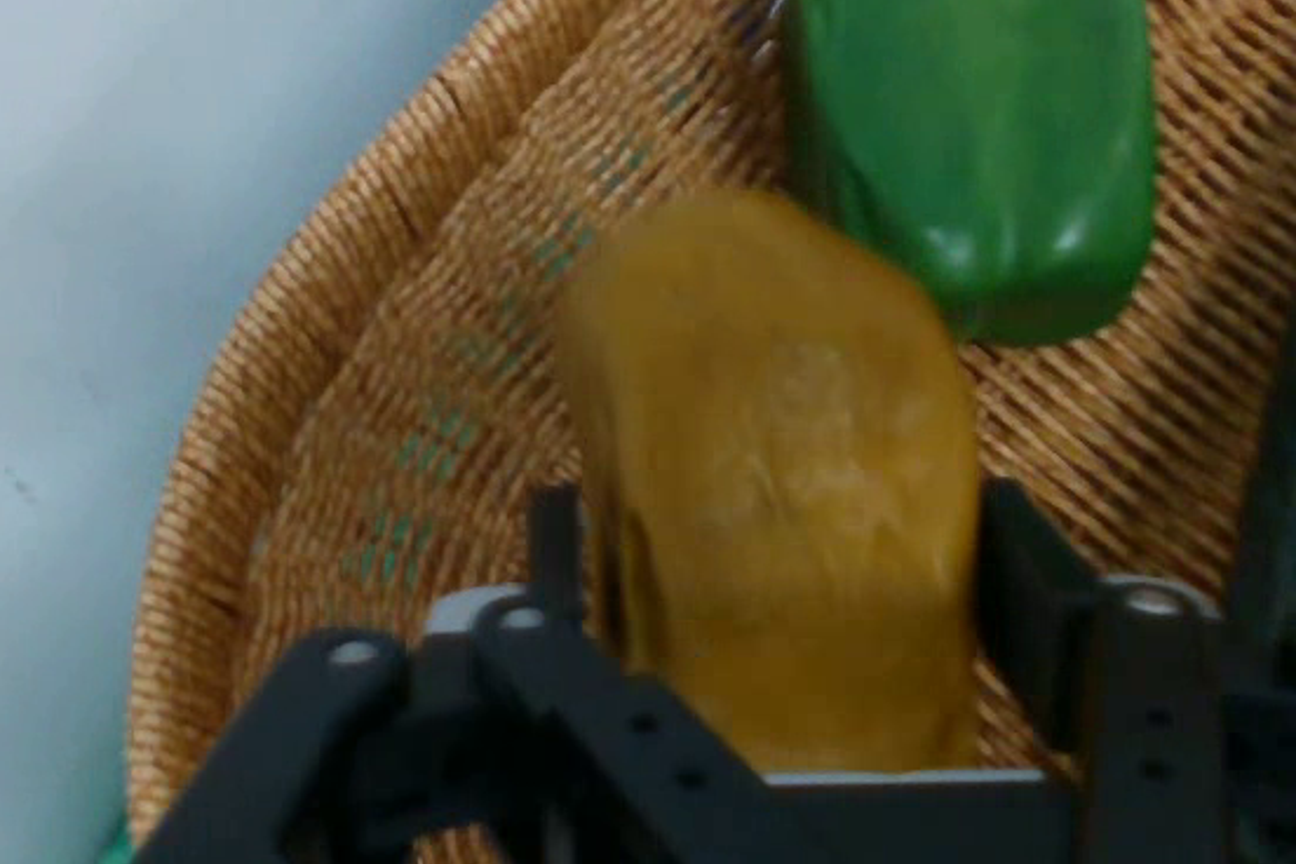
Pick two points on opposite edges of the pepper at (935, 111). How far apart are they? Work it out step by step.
Actual size ~ 6.2 cm
Edge pixels: (789, 121), (1154, 97)
Size in the image = sqrt((1154 - 789)**2 + (121 - 97)**2) = 366 px
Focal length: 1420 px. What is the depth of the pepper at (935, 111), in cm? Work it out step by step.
Depth = focal length * actual size / size in the image = 1420 * 6.2 / 366 = 24.1 cm
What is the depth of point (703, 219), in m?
0.192
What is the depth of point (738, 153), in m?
0.304
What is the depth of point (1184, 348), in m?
0.286
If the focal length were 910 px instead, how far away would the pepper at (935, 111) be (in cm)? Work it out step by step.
Depth = focal length * actual size / size in the image = 910 * 6.2 / 366 = 15.4 cm
